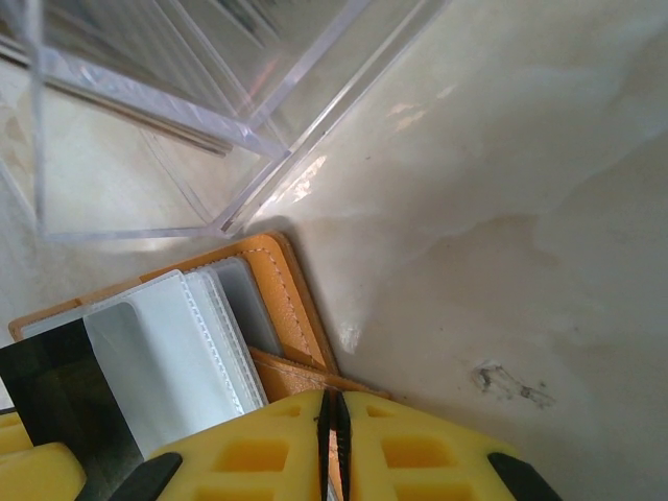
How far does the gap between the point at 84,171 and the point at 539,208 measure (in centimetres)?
13.7

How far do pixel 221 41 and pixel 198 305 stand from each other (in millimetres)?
59

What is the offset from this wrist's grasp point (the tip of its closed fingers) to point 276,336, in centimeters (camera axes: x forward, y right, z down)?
(0.5, -1.5, -1.6)

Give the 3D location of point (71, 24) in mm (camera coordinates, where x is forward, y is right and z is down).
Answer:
(110, -71, -63)

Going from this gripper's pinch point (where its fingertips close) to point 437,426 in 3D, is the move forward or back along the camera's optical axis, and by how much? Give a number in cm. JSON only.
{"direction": "back", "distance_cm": 2.1}

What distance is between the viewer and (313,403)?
8.1 cm

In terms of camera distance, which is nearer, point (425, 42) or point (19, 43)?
point (425, 42)

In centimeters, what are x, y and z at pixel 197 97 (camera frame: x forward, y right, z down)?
(9.7, -3.2, -3.7)

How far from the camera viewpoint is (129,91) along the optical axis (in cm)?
10.6

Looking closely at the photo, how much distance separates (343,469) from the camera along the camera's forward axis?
8.9 centimetres

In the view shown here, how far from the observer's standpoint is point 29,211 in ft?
0.552

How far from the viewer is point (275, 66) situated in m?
0.083

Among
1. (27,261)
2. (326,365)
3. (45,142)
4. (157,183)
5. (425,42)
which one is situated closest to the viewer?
(425,42)

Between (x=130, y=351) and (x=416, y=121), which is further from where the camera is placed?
(x=130, y=351)

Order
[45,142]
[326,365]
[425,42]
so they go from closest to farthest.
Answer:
[425,42]
[326,365]
[45,142]

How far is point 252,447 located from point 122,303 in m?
0.066

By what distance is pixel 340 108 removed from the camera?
3.05 inches

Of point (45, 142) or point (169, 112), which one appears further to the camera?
point (45, 142)

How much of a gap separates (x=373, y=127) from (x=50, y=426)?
0.135 meters

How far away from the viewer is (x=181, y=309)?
0.324 ft

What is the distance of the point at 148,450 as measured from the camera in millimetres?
129

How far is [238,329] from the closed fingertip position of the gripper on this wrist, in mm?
29

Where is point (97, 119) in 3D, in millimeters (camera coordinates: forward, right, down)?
(122, -71, -41)

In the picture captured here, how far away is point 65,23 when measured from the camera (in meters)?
0.112

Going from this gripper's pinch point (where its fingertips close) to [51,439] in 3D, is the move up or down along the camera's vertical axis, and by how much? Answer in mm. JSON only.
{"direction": "down", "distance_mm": 23}
